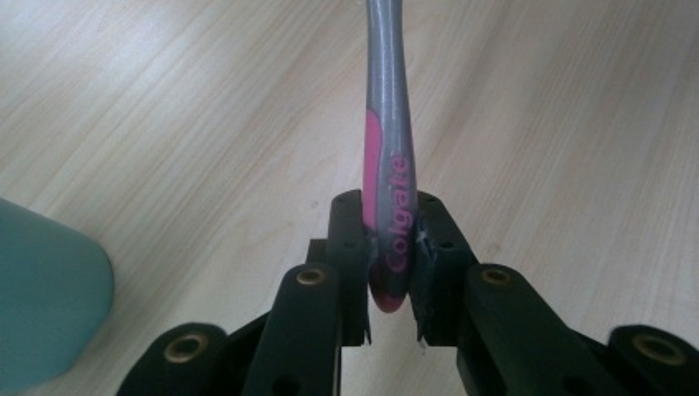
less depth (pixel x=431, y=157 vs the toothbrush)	toothbrush
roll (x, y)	no roll in this image
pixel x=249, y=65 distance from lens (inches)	8.2
